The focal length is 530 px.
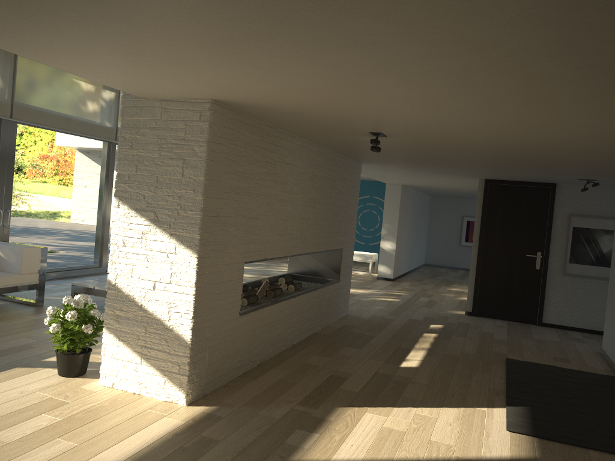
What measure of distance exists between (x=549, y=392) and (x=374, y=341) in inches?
70.0

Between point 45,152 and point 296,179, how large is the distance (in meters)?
4.22

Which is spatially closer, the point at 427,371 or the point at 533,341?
the point at 427,371

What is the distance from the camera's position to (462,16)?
1624 mm

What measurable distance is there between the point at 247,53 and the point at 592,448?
3.08 meters

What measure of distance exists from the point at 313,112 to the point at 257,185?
0.83 meters

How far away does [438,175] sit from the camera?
25.1ft

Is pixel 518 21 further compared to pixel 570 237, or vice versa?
pixel 570 237

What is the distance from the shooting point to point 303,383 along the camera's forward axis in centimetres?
402

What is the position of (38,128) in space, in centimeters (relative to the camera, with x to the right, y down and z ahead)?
(-356, -125, 703)

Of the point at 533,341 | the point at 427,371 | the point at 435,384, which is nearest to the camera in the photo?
the point at 435,384

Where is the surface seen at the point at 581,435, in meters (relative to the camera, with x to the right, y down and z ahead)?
(1.78, 1.38, 3.46)

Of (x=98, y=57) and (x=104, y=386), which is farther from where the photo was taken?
(x=104, y=386)

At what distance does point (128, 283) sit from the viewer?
11.6 feet

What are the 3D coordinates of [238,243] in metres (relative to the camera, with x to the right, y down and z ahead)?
(-0.50, 0.14, 3.85)

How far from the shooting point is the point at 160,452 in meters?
2.75

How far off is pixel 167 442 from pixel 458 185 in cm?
767

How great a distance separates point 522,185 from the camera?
732cm

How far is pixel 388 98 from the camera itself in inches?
112

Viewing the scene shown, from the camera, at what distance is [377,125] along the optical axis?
3758 millimetres

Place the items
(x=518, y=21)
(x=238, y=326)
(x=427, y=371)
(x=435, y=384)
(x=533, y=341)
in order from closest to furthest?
(x=518, y=21) < (x=238, y=326) < (x=435, y=384) < (x=427, y=371) < (x=533, y=341)

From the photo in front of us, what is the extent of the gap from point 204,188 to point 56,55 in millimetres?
1129

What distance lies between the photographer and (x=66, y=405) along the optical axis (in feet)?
10.6
